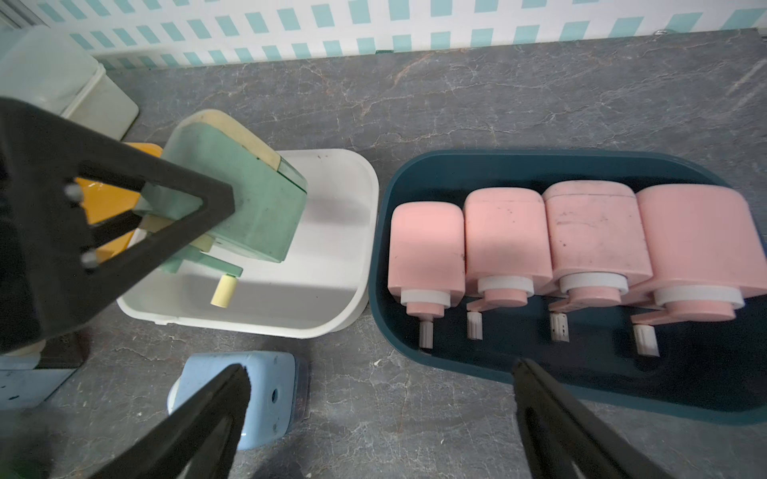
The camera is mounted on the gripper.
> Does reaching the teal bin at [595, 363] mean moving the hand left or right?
right
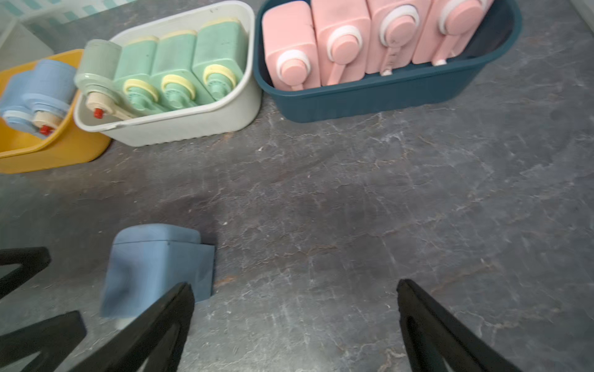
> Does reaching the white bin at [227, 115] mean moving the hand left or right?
left
